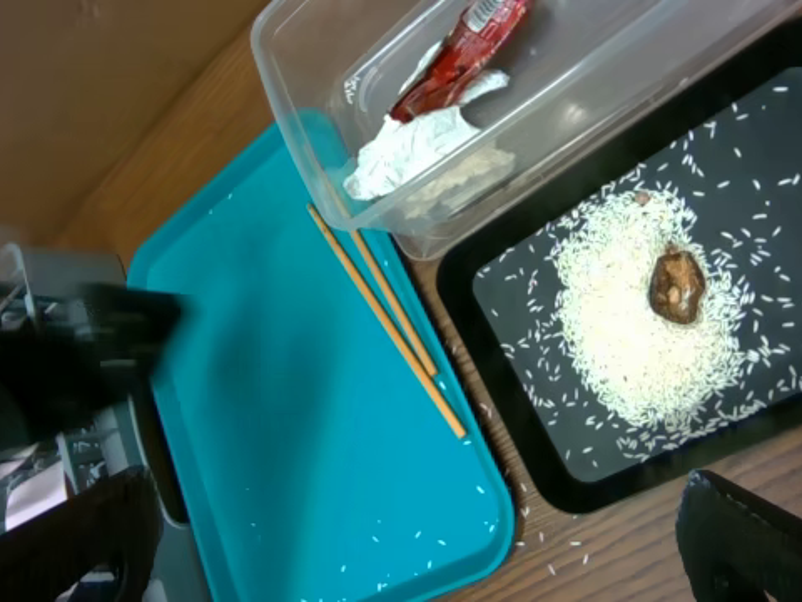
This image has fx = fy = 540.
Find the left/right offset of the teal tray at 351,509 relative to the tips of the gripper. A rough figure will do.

2 inches to the left.

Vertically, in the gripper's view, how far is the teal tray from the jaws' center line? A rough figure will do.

10 inches down.

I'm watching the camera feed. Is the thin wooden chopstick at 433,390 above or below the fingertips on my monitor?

Above.

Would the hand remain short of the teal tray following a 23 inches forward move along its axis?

No.

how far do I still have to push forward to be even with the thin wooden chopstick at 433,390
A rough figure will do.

Around 11 inches.

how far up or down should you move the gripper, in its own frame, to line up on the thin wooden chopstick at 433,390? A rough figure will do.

6 inches down.

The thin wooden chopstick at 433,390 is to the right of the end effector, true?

Yes.

